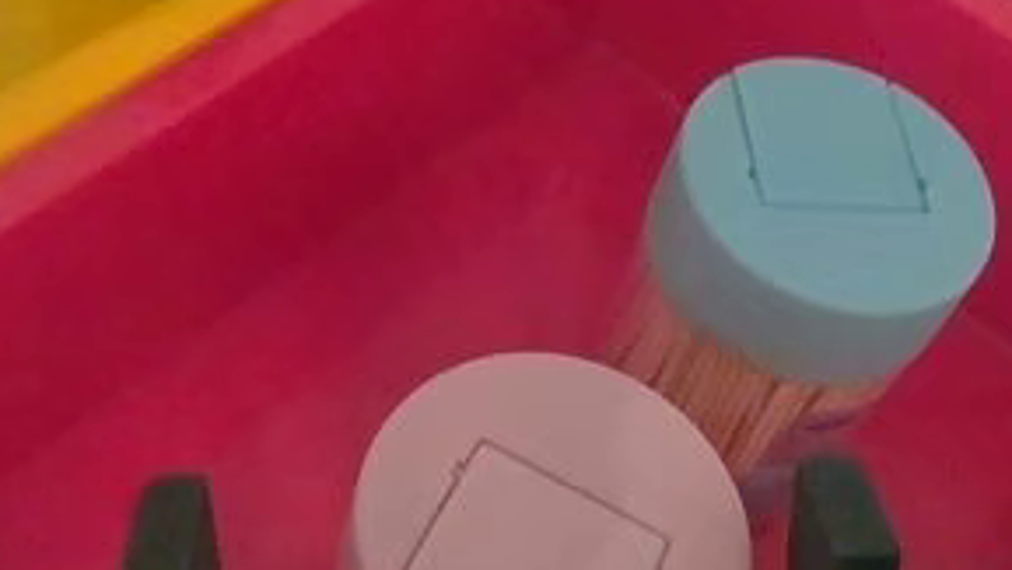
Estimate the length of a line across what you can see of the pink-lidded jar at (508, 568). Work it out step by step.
True size ≈ 4.8 cm
Endpoints: (348, 568), (751, 568)
Size in the image = 751 - 348 = 403 px
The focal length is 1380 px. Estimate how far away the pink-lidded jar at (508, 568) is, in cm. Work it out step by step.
Depth = focal length * true size / size in the image = 1380 * 4.8 / 403 = 16.4 cm
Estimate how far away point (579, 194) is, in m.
0.295
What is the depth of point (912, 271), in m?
0.196
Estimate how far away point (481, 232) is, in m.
0.285
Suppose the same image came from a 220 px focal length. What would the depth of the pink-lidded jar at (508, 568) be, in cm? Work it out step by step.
Depth = focal length * true size / size in the image = 220 * 4.8 / 403 = 2.6 cm
